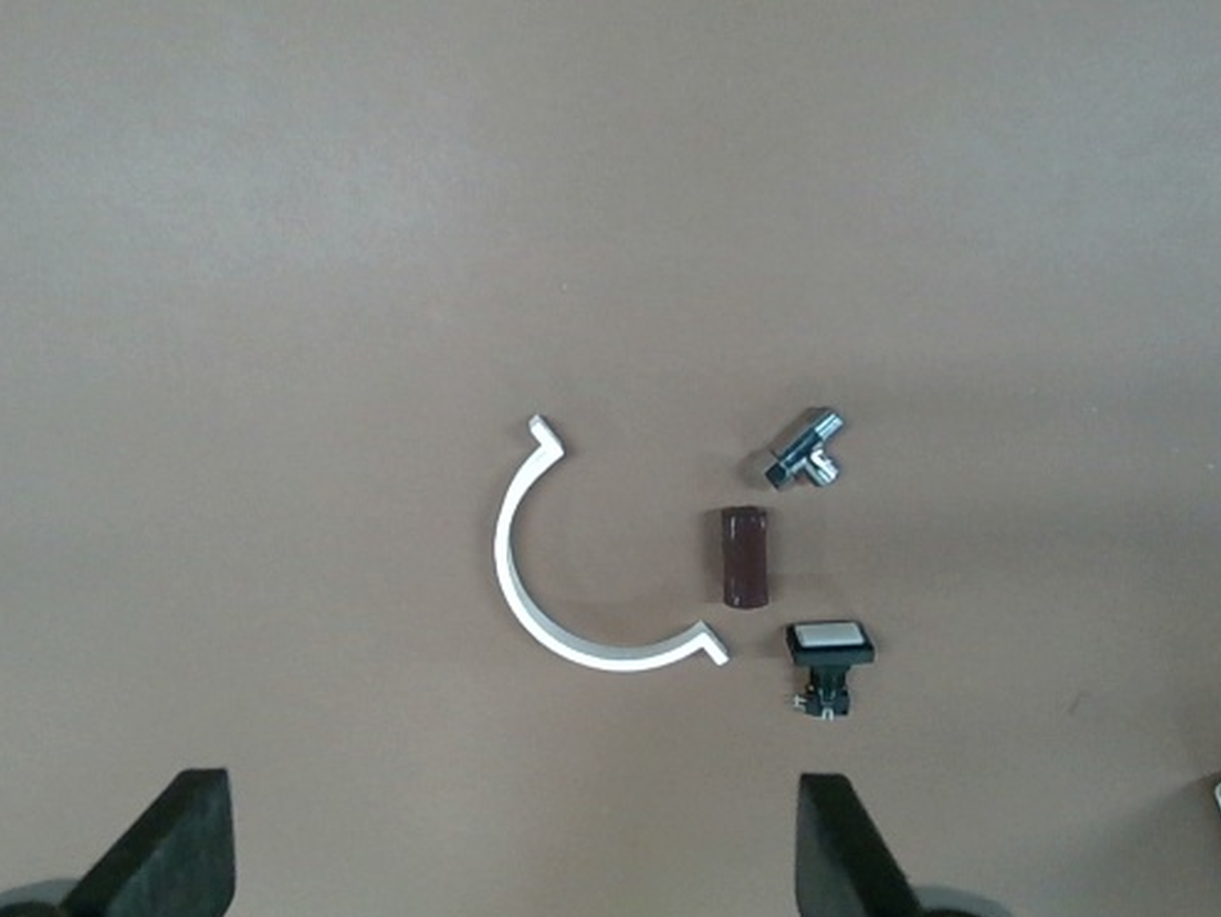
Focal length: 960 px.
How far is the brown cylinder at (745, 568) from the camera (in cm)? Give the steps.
Real size ≈ 6.4 cm
Opposite edges: (745, 507), (745, 606)
Apparent size = 606 − 507 = 99 px
Depth = focal length × real size / apparent size = 960 × 6.4 / 99 = 62.1 cm
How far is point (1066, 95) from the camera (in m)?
0.569
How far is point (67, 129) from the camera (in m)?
0.587
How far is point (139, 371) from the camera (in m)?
0.616
